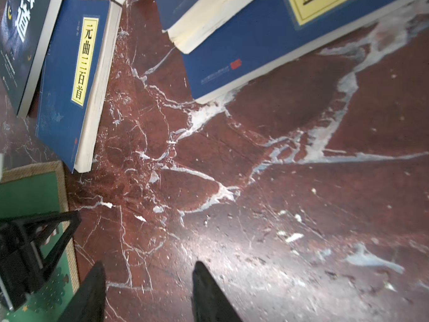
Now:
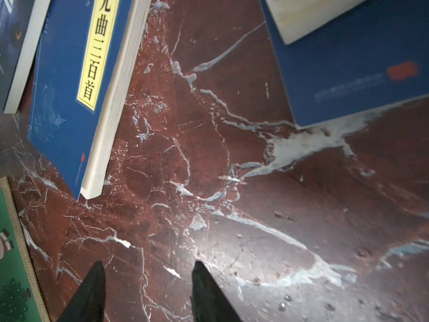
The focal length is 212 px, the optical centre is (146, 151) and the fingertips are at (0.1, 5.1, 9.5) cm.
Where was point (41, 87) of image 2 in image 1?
[46, 94]
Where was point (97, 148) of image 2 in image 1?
[85, 133]
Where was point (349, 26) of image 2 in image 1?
[213, 42]
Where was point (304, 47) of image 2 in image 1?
[195, 54]
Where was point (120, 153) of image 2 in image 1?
[102, 137]
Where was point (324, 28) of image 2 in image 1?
[202, 44]
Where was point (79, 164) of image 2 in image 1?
[73, 147]
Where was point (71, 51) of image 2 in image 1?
[66, 66]
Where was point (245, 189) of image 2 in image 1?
[179, 148]
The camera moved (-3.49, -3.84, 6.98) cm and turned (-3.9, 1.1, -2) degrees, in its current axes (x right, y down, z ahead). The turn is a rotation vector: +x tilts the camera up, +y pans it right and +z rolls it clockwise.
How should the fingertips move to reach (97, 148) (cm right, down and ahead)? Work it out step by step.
Match in image 1: (85, 133)
Lens distortion: small
Without the rotation = (85, 133) rotated by (3.9, -1.1, 2) degrees = (81, 116)
Disparity in y = 116 − 148 = -32 px
Pixels from centre = 116 − 151 = -35 px
Depth = (focal length × move down − pixels from centre × move ahead) ÷ disparity = (212 × (-3.84) − (-35) × 6.98) ÷ (-32) = (-814.08 − (-244.3)) ÷ (-32) = -569.78 ÷ (-32) = 17.8 cm
Right of the camera = (x − centre x) × depth ÷ focal length = (97 − 146) × 17.8 ÷ 212 = -4.1 cm
Down from the camera = (y − centre y) × depth ÷ focal length = (148 − 151) × 17.8 ÷ 212 = -0.3 cm
From the fingertips = (right, down, depth) − fingertips = (-4.1, -0.3, 17.8) − (0.1, 5.1, 9.5) = (-4.2, -5.4, 8.3) cm
Is that point where the fingertips would close? no
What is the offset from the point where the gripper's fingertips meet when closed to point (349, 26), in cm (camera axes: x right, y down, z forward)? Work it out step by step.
Match in image 1: (213, 42)
Lens distortion: small
Without the rotation = (213, 42) rotated by (3.9, -1.1, 2) degrees = (215, 26)
Disparity in x = 215 − 349 = -134 px
Pixels from centre = 215 − 146 = 69 px
Depth = (focal length × move right − pixels from centre × move ahead) ÷ disparity = (212 × (-3.49) − 69 × 6.98) ÷ (-134) = (-739.88 − 481.62) ÷ (-134) = -1221.5 ÷ (-134) = 9.1 cm
Right of the camera ≈ 8.8 cm
Down from the camera ≈ -5.0 cm
From the fingertips = (right, down, depth) − fingertips = (8.8, -5.0, 9.1) − (0.1, 5.1, 9.5) = (8.7, -10.1, -0.4) cm
Is that point where the fingertips would close? no
